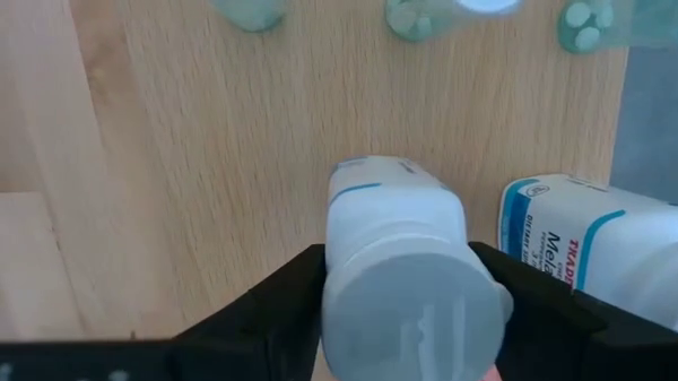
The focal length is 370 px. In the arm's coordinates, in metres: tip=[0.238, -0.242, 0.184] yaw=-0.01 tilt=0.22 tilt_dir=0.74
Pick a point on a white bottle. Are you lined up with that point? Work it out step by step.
White bottle: pixel (418, 306)
Where the gripper would land: (397, 265)
Gap right in the image ≈ -0.005 m (as if seen from straight overhead; perspective puts the point's pixel right of the landing spot)
Gap up in the image ≈ 0.006 m (as if seen from straight overhead; perspective puts the point's pixel below the landing spot)
Image right, in the arm's axes = (cos(yaw), sin(yaw)) = (cos(-0.01), sin(-0.01)) = (1.000, -0.010)
Image up, in the arm's axes = (-sin(yaw), cos(yaw)) = (0.010, 1.000)
Move = gap right × image right + gap up × image up = -0.005 × (1.000, -0.010) + 0.006 × (0.010, 1.000) = (-0.005, 0.006) m
Target = tip + move = (0.238, -0.242) + (-0.005, 0.006) = (0.233, -0.236) m
Distance to move = √((-0.005)² + 0.006²) = 0.008 m
Lined up (within 0.02 m)? 0.008 < 0.02, so yes
